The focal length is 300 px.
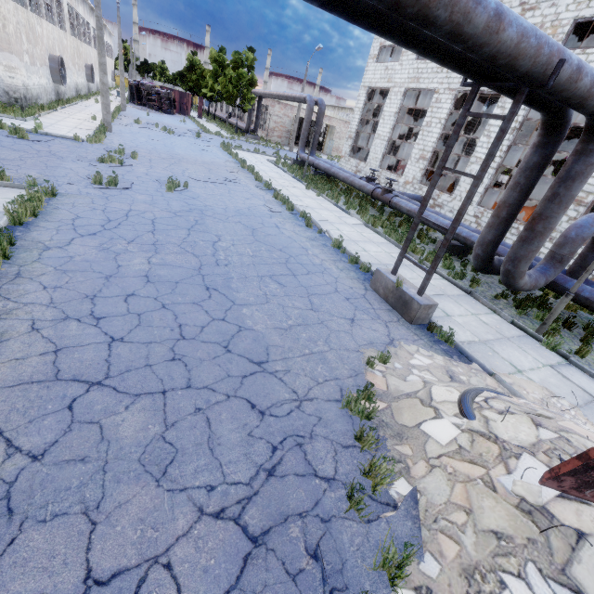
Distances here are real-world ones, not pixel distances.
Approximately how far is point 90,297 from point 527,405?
23.4 feet

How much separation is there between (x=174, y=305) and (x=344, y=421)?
11.9ft

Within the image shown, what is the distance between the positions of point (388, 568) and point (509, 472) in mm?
1638

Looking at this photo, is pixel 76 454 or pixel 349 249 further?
pixel 349 249

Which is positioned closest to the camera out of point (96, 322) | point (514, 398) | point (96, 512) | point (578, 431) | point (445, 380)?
point (96, 512)

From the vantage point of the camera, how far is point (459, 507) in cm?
315

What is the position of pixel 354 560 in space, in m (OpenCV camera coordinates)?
(0.54, 2.51, 2.83)

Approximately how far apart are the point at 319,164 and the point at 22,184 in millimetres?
17500

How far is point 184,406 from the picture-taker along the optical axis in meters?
3.84

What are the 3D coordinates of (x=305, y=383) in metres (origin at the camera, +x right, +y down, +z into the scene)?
(0.14, 1.36, 4.66)

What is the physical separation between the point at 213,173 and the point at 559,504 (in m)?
17.4

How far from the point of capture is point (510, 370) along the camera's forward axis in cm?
631

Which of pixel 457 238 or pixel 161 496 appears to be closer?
pixel 161 496

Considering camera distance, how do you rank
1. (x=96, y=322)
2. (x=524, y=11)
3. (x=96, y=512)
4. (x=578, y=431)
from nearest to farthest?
(x=96, y=512), (x=578, y=431), (x=96, y=322), (x=524, y=11)

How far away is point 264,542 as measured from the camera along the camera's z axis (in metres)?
2.82

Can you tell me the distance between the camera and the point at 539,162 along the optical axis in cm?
723

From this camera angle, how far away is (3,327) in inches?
167

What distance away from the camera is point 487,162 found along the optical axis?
5562mm

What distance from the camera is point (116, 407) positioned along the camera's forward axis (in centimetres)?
361

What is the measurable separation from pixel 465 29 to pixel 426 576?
6333 millimetres

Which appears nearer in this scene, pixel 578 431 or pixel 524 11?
pixel 578 431

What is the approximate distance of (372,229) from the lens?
1347cm

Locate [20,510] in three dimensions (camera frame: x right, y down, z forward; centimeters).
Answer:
(-243, 188, 262)
